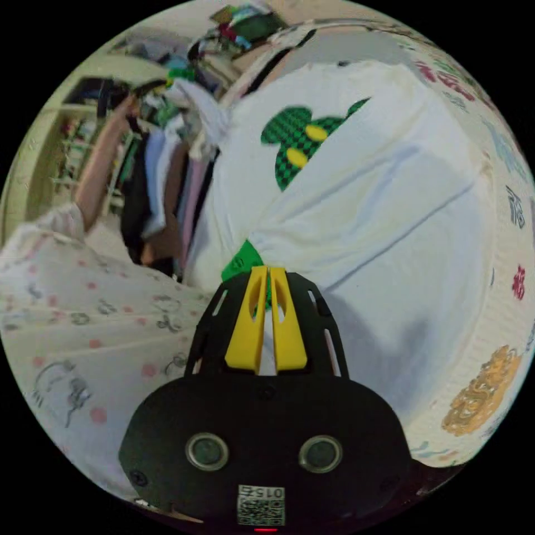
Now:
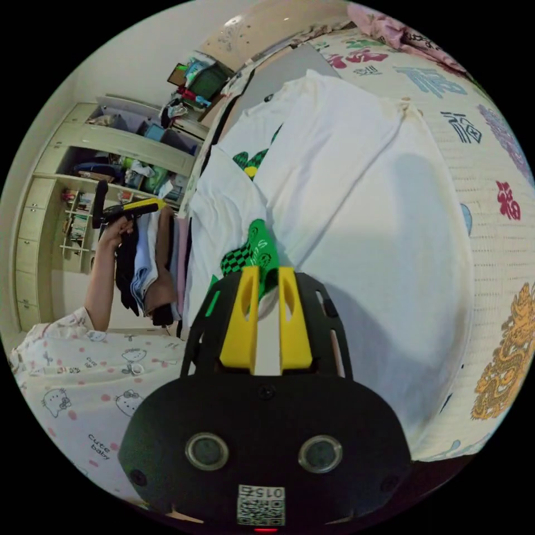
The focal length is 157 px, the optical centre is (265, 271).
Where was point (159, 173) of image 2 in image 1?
[170, 106]
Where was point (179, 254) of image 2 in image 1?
[190, 200]
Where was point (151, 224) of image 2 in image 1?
[162, 156]
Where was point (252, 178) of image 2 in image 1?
[315, 145]
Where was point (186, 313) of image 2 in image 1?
[189, 269]
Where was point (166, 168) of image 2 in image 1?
[180, 103]
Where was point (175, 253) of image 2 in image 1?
[185, 198]
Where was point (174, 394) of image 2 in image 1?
on the gripper
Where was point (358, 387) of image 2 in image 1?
on the gripper
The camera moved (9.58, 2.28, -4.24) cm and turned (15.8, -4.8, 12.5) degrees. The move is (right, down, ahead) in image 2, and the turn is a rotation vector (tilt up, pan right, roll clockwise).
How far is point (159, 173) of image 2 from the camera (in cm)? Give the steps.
Same point in image 1: (170, 106)
Lens distortion: too large to triangulate
Depth ≈ 194.5 cm
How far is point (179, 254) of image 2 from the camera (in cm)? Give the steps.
Same point in image 1: (190, 200)
Lens distortion: too large to triangulate
Depth ≈ 56.5 cm
